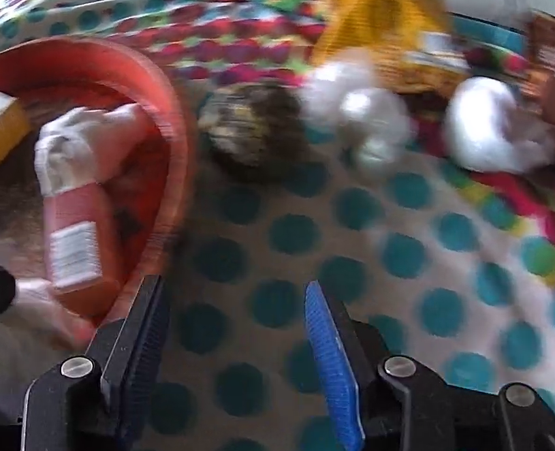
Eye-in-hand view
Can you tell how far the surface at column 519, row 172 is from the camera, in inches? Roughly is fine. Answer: around 8 in
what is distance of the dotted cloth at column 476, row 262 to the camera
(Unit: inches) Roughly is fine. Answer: around 8 in
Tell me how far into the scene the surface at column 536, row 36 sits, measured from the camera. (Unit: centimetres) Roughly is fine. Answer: around 16 cm
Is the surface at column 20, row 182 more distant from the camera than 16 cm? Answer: yes
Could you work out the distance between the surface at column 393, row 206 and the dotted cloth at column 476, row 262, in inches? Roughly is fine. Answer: around 2 in
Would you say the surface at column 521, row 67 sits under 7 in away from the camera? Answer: no
